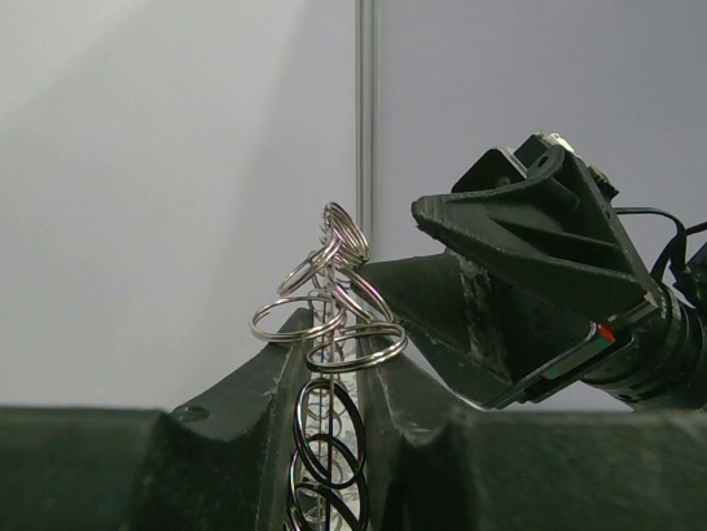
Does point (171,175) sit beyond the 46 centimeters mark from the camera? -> Yes.
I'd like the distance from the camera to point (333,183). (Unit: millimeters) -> 939 millimeters.
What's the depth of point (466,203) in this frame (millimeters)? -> 173 millimeters.
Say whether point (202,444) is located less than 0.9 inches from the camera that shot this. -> No.
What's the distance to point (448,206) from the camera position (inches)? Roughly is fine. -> 6 inches.
